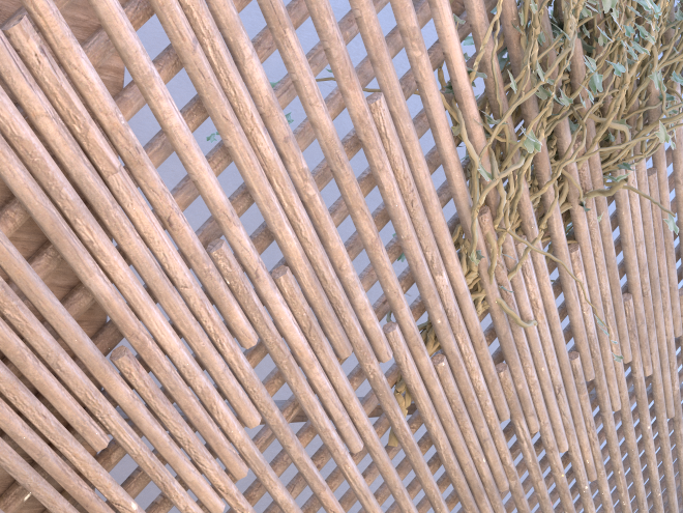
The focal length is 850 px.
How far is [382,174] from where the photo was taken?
1678mm

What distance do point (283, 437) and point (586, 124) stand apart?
0.98 m

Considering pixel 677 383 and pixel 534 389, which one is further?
pixel 677 383

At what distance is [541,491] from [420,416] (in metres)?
0.63

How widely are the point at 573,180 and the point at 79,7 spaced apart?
45.1 inches

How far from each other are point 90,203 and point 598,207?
4.32ft

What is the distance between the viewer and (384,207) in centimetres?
179

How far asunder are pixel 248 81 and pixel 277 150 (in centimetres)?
12

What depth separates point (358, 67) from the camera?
1693 mm

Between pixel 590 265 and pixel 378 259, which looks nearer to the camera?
pixel 378 259

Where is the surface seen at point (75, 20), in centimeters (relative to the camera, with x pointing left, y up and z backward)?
(37, 30, -134)

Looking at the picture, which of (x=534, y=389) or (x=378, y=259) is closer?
(x=378, y=259)

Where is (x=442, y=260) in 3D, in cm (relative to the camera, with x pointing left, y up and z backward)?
(-21, -1, -186)

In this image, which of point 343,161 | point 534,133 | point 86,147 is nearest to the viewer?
point 86,147

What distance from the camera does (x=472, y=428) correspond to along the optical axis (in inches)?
80.1

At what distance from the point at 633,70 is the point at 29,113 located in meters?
1.33

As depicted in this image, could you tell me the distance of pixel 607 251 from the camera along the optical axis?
2265mm

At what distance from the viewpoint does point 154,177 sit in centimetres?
135

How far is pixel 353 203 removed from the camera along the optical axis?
1.64 meters

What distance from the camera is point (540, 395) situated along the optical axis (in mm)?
2198

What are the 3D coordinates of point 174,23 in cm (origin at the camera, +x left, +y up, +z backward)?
(23, 30, -135)

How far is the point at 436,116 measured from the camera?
1747 millimetres

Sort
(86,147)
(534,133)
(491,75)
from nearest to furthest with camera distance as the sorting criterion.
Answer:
(86,147) < (491,75) < (534,133)
